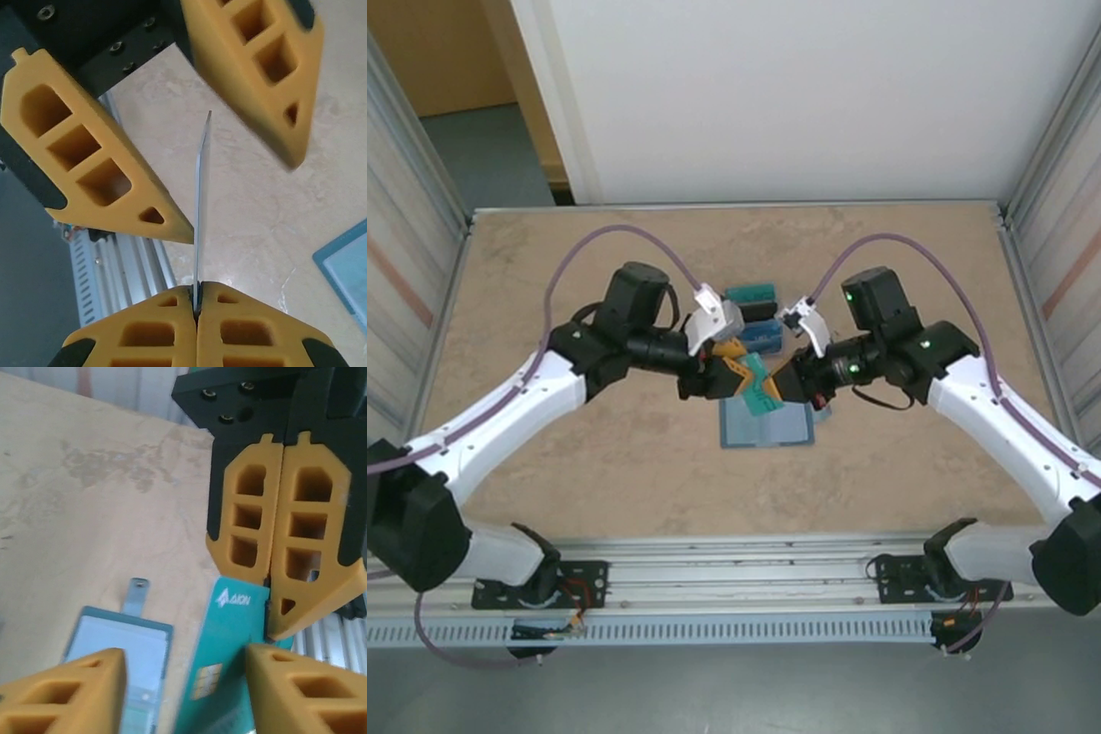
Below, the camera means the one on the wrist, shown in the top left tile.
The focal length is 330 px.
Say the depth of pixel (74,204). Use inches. 3.4
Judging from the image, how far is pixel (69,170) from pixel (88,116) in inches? 0.6
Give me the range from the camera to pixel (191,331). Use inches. 2.6
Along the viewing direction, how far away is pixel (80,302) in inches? 18.0
